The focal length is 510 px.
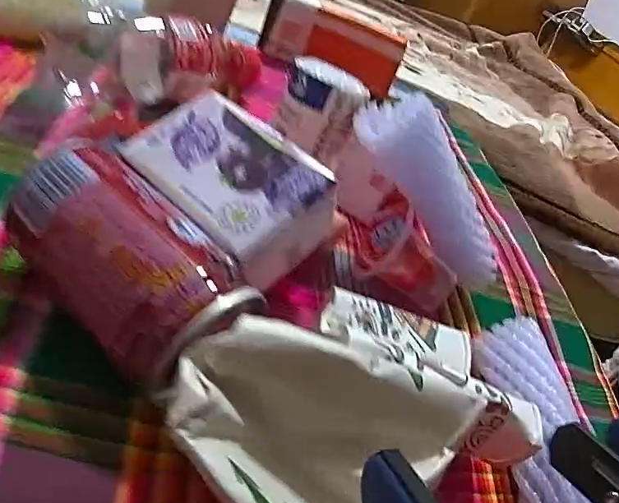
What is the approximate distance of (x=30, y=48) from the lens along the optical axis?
312mm

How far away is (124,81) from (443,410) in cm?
24.4

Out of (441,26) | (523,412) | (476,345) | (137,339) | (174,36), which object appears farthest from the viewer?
(441,26)

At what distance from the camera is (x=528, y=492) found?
175 millimetres

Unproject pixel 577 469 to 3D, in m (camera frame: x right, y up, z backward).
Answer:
(0.106, -0.073, -0.158)

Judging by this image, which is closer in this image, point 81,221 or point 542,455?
point 81,221

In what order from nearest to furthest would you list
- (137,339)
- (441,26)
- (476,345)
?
(137,339) → (476,345) → (441,26)

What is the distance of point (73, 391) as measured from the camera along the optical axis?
141 mm

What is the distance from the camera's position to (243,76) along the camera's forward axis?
0.35 metres

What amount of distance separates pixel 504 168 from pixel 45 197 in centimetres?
71.3

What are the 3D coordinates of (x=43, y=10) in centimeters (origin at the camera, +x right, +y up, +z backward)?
(-17.9, 18.5, -30.4)

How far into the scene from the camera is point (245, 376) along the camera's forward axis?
0.422 ft

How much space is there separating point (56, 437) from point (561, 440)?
179 mm

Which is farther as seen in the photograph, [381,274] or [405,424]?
[381,274]

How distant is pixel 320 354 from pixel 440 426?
46mm

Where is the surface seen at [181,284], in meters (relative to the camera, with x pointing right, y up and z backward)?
(-0.034, -0.009, -0.132)

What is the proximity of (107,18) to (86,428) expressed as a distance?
0.22 metres

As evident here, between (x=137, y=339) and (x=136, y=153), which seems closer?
(x=137, y=339)

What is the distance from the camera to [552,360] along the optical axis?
8.52 inches

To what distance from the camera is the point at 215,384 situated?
0.13 metres

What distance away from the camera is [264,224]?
0.17 m

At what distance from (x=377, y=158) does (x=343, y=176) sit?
6.1 cm

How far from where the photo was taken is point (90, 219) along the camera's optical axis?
140 millimetres
